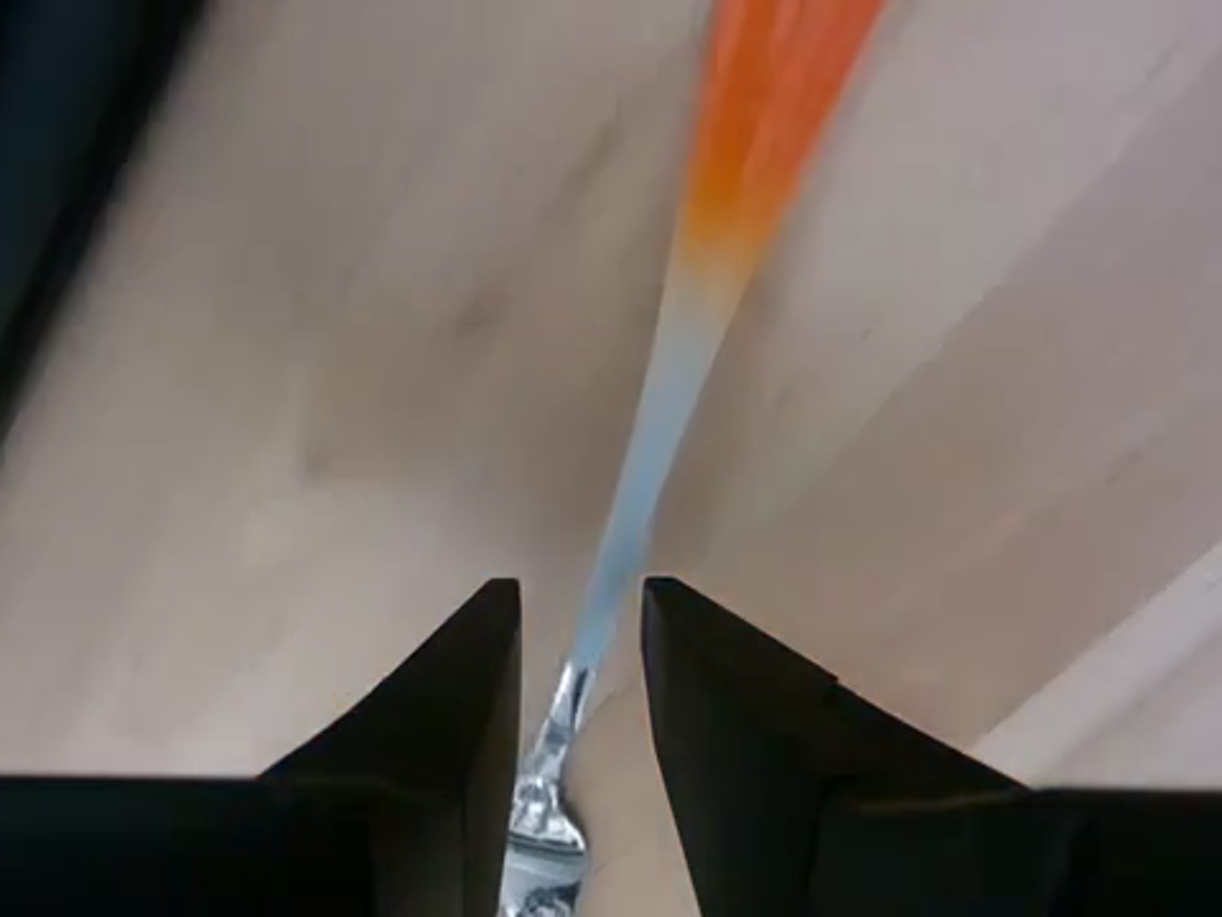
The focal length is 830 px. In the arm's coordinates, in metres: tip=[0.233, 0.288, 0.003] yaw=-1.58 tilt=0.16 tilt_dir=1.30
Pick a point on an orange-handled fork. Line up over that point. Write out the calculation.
Orange-handled fork: at (701, 332)
Where the gripper would land: (582, 581)
Offset right in the image: about 0.015 m
Offset up in the image: about 0.035 m
Image right, in the arm's axes = (cos(yaw), sin(yaw)) = (cos(-1.58), sin(-1.58)) = (-0.009, -1.000)
Image up, in the arm's axes = (-sin(yaw), cos(yaw)) = (1.000, -0.009)
Move = offset right * image right + offset up * image up = 0.015 * (-0.009, -1.000) + 0.035 * (1.000, -0.009) = (0.035, -0.015) m
New position = tip + move = (0.233, 0.288) + (0.035, -0.015) = (0.268, 0.273) m
Distance to move = sqrt(0.035^2 + (-0.015)^2) = 0.038 m
Already lined up (within 0.02 m)? 0.038 >= 0.02, so no
